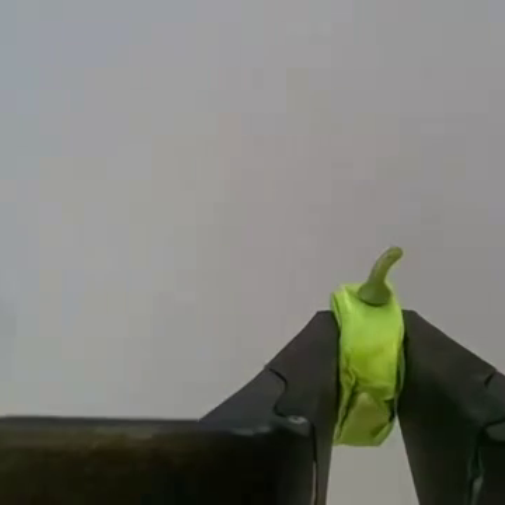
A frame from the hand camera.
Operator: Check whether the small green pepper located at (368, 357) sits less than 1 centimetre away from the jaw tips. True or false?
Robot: False
